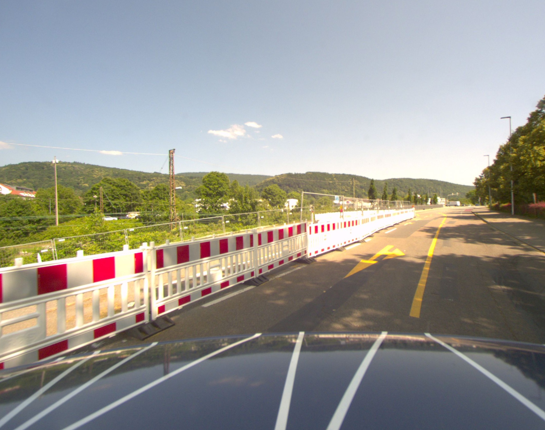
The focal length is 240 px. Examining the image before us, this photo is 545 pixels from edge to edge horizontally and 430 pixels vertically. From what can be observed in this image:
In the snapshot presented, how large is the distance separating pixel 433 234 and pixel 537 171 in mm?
16574

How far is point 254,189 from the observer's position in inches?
1147

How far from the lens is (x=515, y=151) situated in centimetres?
1986

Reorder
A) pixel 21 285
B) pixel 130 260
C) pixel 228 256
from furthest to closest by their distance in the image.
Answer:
pixel 130 260 > pixel 21 285 > pixel 228 256

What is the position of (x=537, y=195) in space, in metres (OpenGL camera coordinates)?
(23.61, 1.71, -18.86)

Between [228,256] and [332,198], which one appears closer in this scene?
[228,256]

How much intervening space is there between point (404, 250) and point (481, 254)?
2.40m

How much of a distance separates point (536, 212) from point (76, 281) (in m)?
26.3

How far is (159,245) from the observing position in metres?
23.1

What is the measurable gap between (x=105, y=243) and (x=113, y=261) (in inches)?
154

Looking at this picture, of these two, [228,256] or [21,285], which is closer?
[228,256]

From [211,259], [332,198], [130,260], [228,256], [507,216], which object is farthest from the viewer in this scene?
[507,216]

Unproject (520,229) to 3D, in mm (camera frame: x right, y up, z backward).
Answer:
(14744, -851, -12746)

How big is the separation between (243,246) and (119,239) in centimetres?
2093

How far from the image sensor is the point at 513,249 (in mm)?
8004

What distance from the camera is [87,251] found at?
20.7m

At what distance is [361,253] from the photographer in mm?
8335

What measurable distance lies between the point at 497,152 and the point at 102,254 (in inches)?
1899

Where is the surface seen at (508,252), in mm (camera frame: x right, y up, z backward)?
(8439, -1332, -7727)

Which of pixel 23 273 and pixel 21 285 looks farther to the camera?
pixel 23 273

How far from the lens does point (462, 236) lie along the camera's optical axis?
1150 centimetres

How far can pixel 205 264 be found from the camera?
4.04 metres

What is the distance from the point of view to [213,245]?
19.7 meters
